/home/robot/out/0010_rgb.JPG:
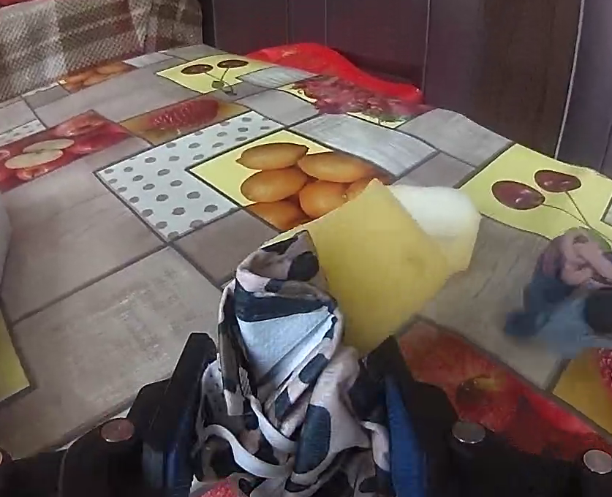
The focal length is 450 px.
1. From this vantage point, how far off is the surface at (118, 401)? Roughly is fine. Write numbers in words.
one hundred sixty-six millimetres
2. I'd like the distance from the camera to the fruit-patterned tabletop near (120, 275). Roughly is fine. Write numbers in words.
two hundred twenty-nine millimetres
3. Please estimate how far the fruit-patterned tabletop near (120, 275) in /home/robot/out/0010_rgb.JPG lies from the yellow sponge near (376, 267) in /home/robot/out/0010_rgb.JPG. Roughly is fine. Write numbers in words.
one hundred fifty-six millimetres
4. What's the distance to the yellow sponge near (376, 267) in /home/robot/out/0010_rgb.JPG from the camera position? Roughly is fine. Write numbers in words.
one hundred thirty millimetres
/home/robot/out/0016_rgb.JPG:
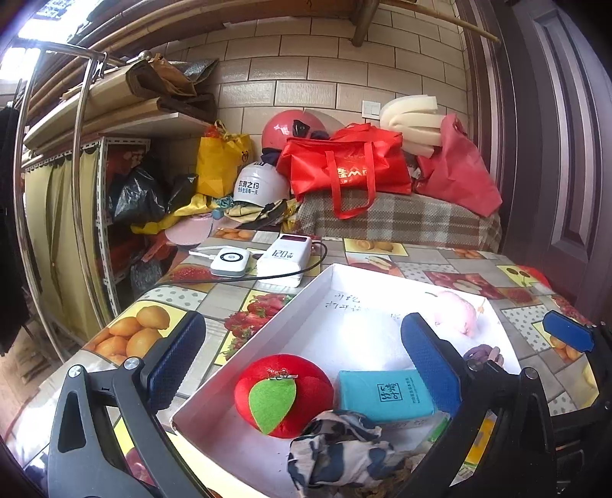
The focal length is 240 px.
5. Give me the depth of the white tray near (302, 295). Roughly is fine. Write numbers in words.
two hundred sixty-one millimetres
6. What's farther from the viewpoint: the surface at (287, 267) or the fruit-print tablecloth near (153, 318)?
the surface at (287, 267)
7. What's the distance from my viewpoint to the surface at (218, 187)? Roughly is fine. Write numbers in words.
seven hundred eighty-five millimetres
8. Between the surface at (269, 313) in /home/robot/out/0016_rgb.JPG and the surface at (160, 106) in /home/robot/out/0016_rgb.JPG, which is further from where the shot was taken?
the surface at (160, 106) in /home/robot/out/0016_rgb.JPG
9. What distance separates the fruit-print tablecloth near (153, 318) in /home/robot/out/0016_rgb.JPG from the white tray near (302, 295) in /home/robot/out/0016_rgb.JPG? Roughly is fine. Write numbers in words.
one hundred eighty-three millimetres
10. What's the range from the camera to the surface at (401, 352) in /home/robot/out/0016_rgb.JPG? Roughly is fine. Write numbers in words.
two hundred twenty-two millimetres
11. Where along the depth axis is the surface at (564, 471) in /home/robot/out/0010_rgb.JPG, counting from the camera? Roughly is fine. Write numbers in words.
sixty-eight millimetres
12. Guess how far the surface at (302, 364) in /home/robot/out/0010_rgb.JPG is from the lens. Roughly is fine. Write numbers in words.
ninety-two millimetres
